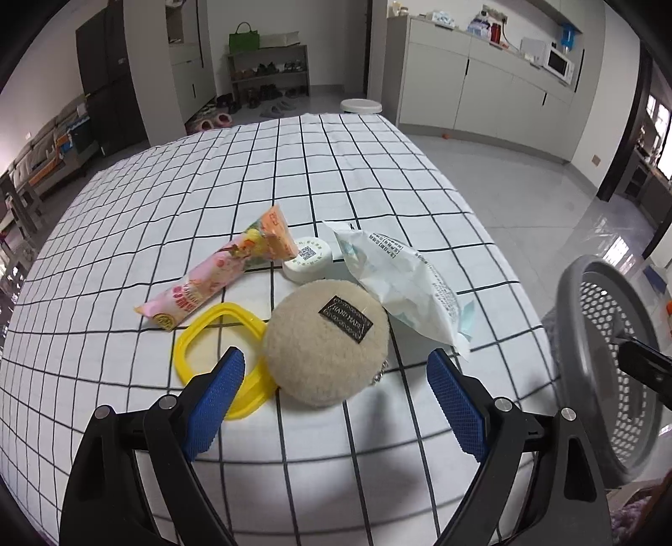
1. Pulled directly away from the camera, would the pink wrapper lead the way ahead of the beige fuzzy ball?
yes
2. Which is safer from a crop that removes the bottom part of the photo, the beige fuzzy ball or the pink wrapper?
the pink wrapper
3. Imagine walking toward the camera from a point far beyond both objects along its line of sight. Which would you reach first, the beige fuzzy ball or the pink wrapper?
the pink wrapper
